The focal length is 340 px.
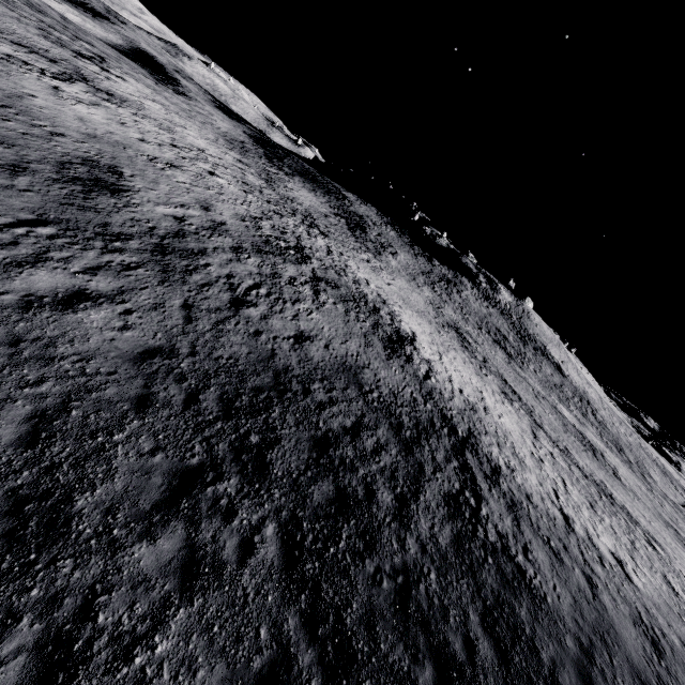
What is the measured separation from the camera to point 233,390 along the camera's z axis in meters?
10.6

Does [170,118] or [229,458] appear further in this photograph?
[170,118]

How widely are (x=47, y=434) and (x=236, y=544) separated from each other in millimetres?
4480

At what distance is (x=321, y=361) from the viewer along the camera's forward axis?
14.6 m

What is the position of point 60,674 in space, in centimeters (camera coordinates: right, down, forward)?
(-396, 467, 481)

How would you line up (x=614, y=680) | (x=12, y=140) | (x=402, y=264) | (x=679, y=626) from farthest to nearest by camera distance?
(x=402, y=264)
(x=679, y=626)
(x=12, y=140)
(x=614, y=680)

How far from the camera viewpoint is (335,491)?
31.7ft

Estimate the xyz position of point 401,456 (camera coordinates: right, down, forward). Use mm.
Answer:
(2169, 4163, 12508)

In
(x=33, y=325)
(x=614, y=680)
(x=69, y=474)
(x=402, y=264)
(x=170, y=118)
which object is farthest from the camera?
(x=402, y=264)

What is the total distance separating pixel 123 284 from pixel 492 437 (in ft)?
61.8

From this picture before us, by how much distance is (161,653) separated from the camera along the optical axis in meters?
5.48

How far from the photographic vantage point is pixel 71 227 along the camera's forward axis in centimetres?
1196

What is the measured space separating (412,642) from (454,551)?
3.26 m

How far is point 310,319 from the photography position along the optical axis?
55.7 feet

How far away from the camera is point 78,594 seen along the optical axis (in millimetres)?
5496

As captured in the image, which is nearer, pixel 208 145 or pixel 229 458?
pixel 229 458

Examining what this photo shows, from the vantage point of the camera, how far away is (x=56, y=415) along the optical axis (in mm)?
7340

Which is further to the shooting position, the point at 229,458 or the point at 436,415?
the point at 436,415

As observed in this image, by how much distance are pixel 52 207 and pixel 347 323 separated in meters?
13.3

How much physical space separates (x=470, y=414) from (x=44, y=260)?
20.0 metres

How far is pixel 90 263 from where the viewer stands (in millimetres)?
11273

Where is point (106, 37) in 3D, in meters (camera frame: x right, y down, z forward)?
(-48.88, -63.07, 70.94)

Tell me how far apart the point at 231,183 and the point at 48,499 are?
26444 millimetres
